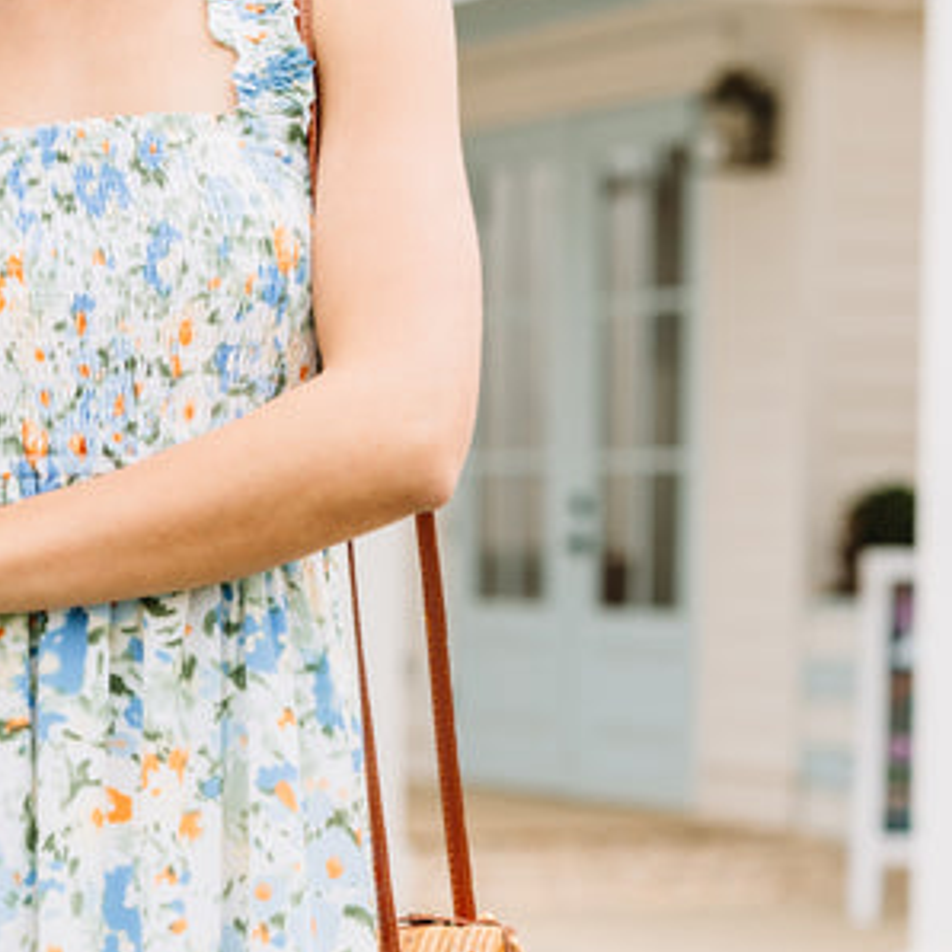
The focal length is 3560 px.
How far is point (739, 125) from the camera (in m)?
11.367
